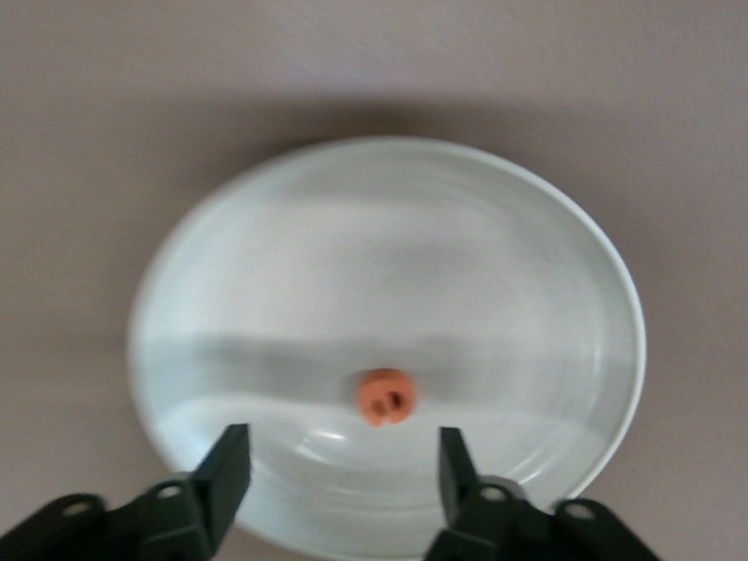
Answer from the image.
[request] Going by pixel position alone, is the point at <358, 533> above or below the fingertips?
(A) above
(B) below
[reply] (B) below
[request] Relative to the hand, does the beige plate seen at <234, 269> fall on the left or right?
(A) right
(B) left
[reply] (B) left
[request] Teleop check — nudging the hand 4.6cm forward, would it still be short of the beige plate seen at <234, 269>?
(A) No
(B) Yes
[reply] (A) No
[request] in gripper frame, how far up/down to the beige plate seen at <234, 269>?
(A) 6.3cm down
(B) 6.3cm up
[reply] (B) 6.3cm up
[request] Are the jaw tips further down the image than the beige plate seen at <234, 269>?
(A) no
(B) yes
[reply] (B) yes
